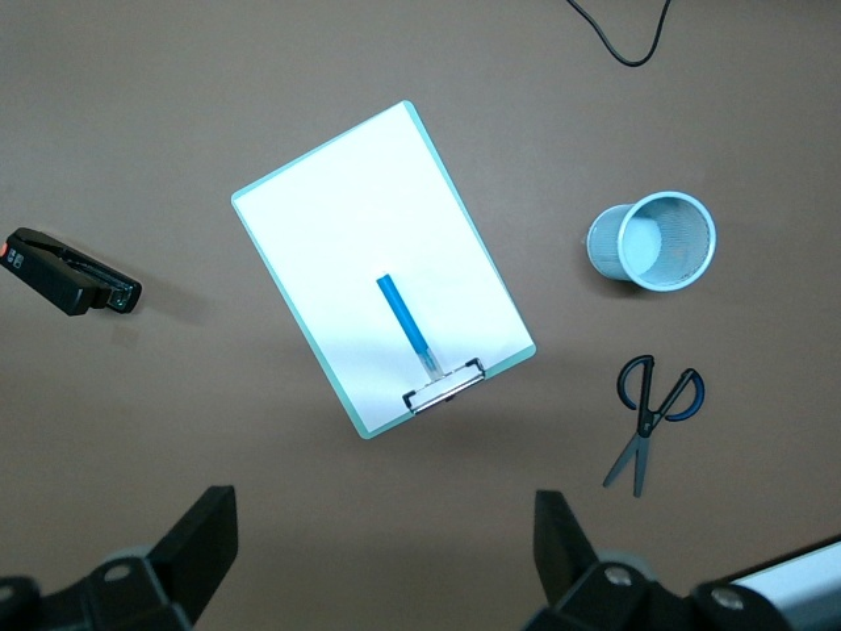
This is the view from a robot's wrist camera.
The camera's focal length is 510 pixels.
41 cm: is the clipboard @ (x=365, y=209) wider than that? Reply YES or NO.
NO
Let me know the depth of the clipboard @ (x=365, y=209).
55.3 cm
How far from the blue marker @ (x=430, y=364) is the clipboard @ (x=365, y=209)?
18.4 cm
